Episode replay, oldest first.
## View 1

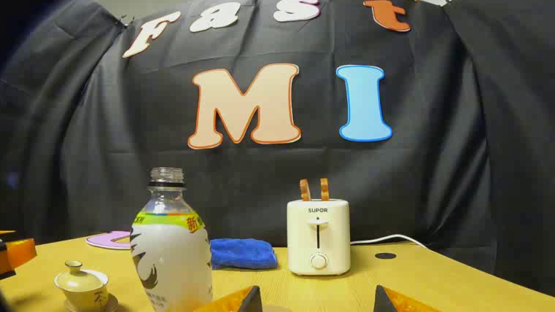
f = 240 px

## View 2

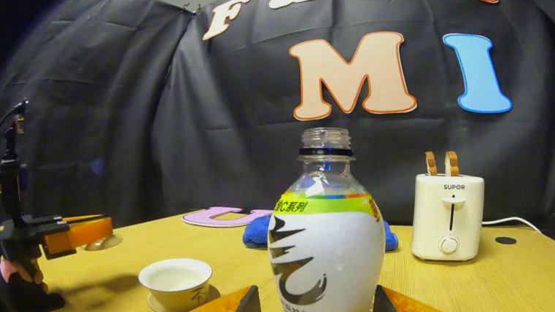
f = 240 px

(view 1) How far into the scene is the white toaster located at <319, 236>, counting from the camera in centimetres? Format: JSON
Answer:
{"value_cm": 44.1}
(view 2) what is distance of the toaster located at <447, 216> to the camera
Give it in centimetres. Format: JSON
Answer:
{"value_cm": 32.2}
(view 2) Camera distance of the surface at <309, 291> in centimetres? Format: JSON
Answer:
{"value_cm": 9.4}
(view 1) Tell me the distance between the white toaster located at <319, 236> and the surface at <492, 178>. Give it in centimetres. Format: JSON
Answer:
{"value_cm": 72.8}
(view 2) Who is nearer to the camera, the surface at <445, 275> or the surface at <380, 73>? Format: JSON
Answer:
{"value": "surface at <445, 275>"}
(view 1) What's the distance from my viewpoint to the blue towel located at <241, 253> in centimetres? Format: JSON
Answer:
{"value_cm": 51.4}
